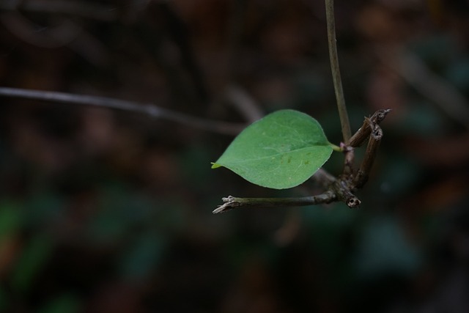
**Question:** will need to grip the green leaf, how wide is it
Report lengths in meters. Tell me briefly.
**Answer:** Maybe 0.030 m.

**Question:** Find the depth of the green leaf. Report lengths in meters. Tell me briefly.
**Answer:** About 0.288 m.

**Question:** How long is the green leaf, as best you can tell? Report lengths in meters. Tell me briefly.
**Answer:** Approximately 0.046 m.

